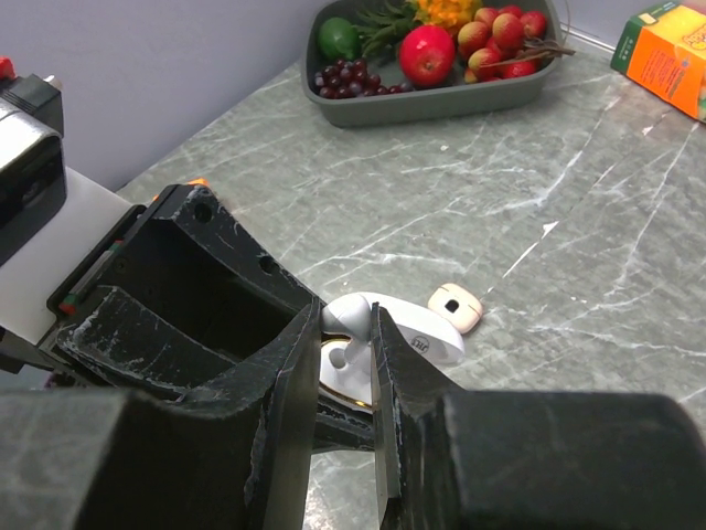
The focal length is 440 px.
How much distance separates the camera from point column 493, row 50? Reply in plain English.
From where the picture was taken, point column 493, row 50 is about 57.1 cm away.
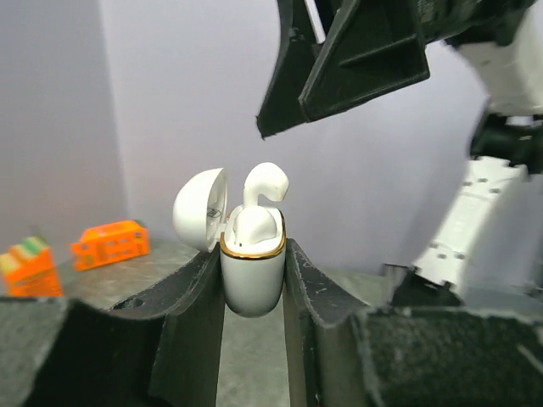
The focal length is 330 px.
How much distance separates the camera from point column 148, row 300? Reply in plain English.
From where the picture was taken, point column 148, row 300 is about 7.9 cm away.
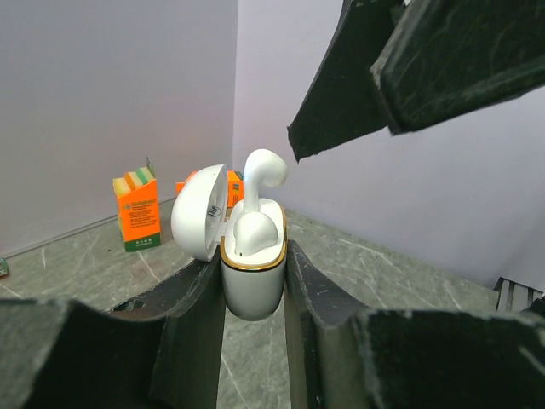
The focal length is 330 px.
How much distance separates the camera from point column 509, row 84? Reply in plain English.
From where the picture was taken, point column 509, row 84 is about 6.0 cm away.
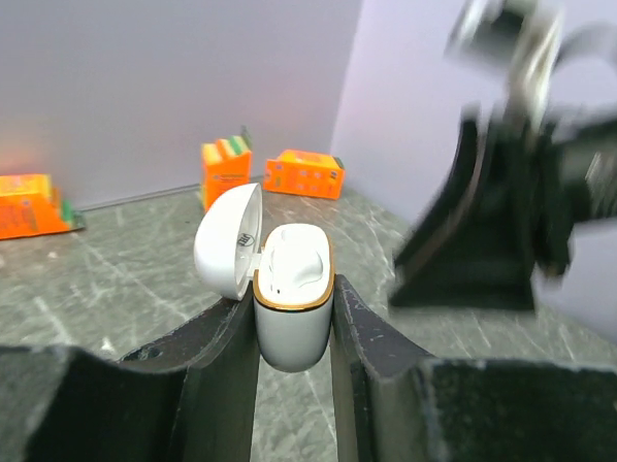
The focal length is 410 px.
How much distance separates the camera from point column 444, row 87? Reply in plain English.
From where the picture was taken, point column 444, row 87 is about 76.0 cm away.
